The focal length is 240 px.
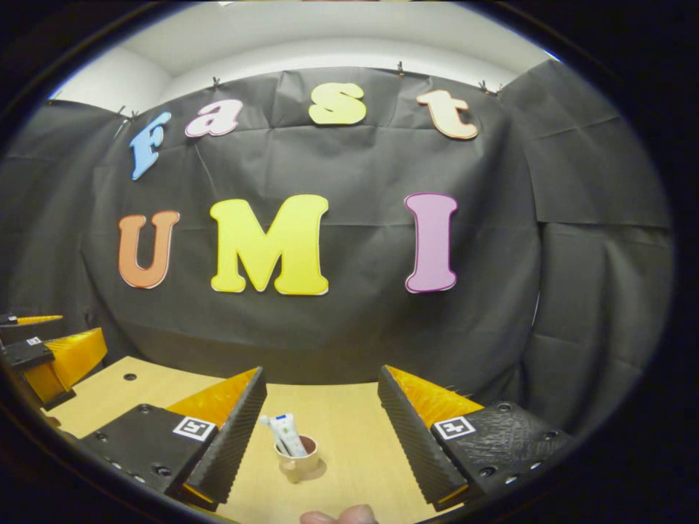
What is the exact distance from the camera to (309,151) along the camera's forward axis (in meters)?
0.649

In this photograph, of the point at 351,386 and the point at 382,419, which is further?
the point at 351,386

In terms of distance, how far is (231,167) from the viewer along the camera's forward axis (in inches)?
24.60

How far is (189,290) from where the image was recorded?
603 millimetres

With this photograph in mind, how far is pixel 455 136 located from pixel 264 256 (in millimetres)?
784

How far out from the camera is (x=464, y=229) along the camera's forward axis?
64.7 centimetres

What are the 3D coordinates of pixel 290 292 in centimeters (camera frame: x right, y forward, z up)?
(-16.3, 63.4, -9.9)

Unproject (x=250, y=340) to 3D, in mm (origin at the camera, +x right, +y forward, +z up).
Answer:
(-292, 614, -265)

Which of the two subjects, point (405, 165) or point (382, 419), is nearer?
point (382, 419)

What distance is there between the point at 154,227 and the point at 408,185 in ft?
2.826

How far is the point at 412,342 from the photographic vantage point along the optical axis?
0.668m

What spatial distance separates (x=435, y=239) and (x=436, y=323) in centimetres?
28.8

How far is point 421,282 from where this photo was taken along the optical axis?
2.096ft

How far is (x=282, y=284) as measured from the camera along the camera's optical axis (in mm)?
633

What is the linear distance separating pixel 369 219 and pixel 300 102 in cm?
55.4

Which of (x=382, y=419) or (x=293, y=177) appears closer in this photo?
(x=382, y=419)

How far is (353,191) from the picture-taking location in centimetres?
65.0

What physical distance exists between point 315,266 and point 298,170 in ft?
1.086

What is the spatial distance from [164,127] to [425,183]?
3.574 ft

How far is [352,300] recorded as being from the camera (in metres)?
0.640

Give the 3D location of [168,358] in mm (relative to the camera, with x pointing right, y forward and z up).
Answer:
(-624, 566, -384)
